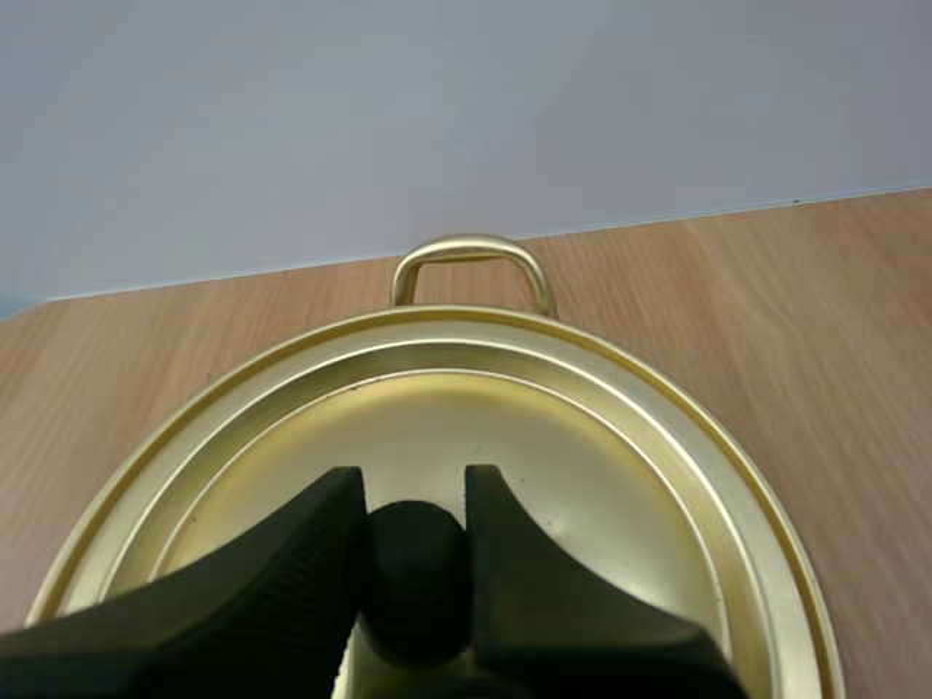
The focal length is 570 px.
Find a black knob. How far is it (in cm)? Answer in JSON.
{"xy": [415, 583], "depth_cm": 10.3}
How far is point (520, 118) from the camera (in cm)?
26.3
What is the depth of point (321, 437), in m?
0.164
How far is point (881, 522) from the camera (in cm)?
19.5
